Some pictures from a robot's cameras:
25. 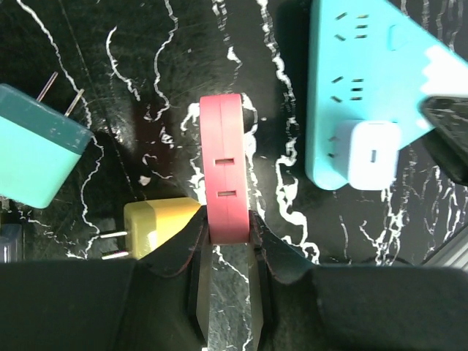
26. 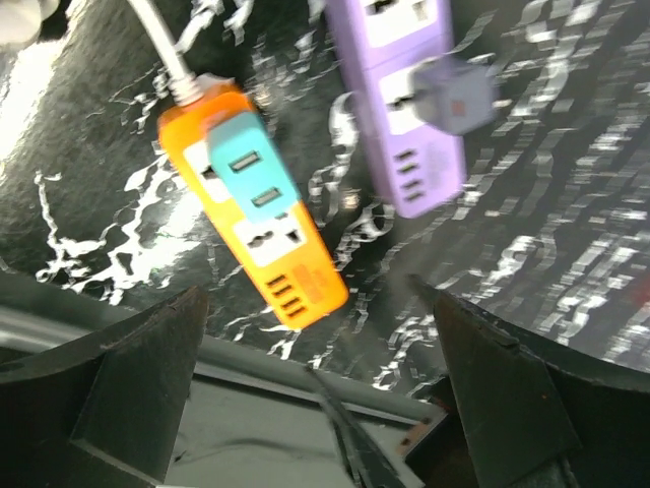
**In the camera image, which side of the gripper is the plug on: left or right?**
Right.

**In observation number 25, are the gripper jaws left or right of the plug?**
Right.

